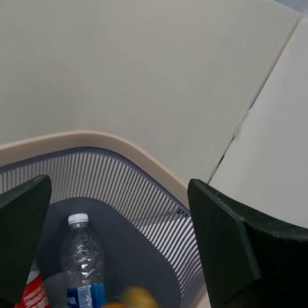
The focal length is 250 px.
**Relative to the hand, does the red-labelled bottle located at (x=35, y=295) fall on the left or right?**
left

